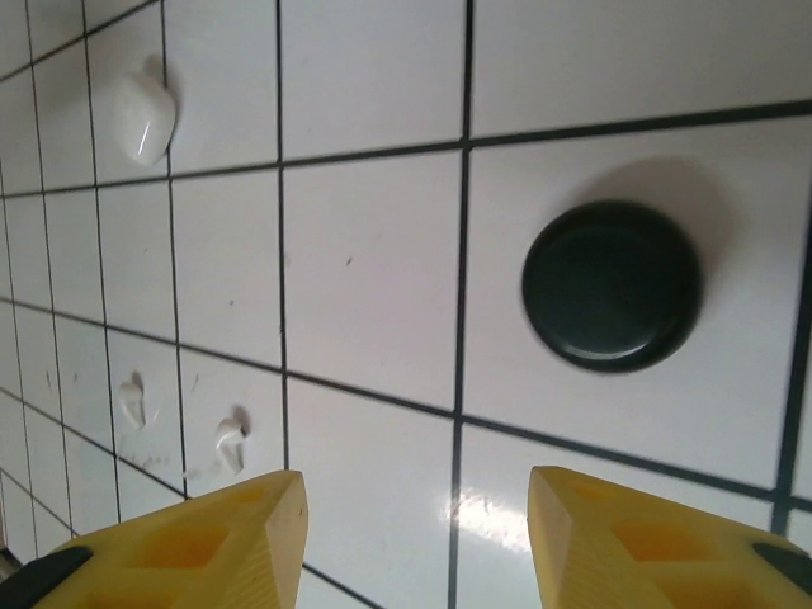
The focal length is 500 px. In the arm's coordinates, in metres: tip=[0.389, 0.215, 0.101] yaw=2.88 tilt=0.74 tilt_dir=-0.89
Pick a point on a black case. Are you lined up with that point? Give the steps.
Black case: at (612, 286)
Going straight down, the gripper lands at: (575, 401)
Gap right in the image ≈ 0.017 m
Gap up in the image ≈ 0.038 m
Image right, in the arm's axes = (cos(yaw), sin(yaw)) = (cos(2.88), sin(2.88)) = (-0.966, 0.259)
Image up, in the arm's axes = (-sin(yaw), cos(yaw)) = (-0.259, -0.966)
Move = gap right × image right + gap up × image up = 0.017 × (-0.966, 0.259) + 0.038 × (-0.259, -0.966) = (-0.026, -0.032) m
New position = tip + move = (0.389, 0.215) + (-0.026, -0.032) = (0.363, 0.183) m
Distance to move = √((-0.026)² + (-0.032)²) = 0.041 m
Lined up (within 0.02 m)? 0.041 ≥ 0.02, so no
